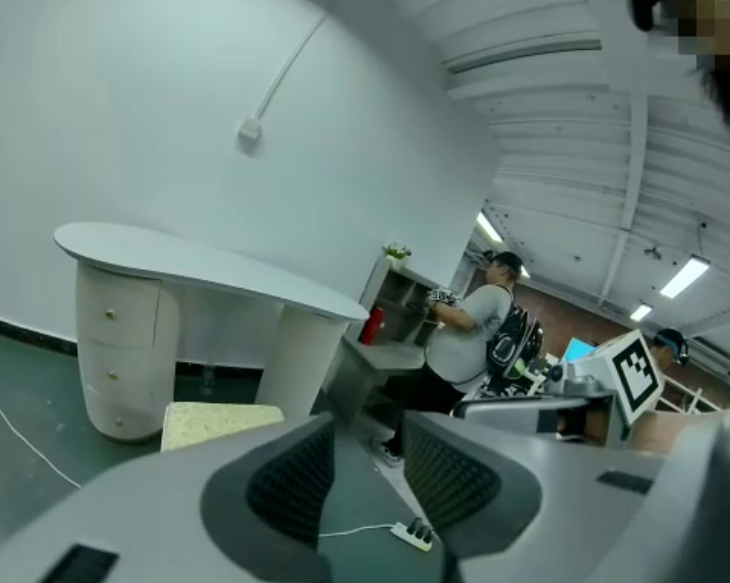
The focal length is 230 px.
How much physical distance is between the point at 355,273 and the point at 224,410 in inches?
44.88

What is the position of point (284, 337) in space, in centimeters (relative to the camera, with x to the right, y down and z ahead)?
(-33.4, 18.8, 91.1)

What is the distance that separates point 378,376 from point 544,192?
9.490 ft

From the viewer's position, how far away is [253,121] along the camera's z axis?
0.88 metres

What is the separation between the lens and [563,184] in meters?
1.96

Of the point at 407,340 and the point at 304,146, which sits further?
the point at 407,340

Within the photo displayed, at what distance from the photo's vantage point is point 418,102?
4.412ft

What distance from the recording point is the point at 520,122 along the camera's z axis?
5.148ft

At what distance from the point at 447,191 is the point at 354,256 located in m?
1.01

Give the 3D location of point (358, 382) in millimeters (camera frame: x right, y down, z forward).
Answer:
(-41, 611, 1466)

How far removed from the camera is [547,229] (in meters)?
2.92

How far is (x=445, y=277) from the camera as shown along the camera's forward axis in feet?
7.09

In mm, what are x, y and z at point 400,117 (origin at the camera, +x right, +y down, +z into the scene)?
(230, -1157, 1318)

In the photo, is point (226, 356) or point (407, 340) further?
point (407, 340)

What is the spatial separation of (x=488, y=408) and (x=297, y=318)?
2.659ft

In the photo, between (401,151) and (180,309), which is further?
(401,151)

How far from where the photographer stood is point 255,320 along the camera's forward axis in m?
1.24

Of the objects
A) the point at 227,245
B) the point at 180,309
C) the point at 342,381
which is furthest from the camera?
the point at 342,381

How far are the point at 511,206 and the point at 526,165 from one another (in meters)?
1.03

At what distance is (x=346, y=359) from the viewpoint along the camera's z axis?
1573 millimetres

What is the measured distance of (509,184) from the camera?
101.20 inches

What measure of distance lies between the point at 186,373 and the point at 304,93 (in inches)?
65.19

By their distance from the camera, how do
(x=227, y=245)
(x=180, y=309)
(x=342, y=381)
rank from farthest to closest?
1. (x=342, y=381)
2. (x=227, y=245)
3. (x=180, y=309)
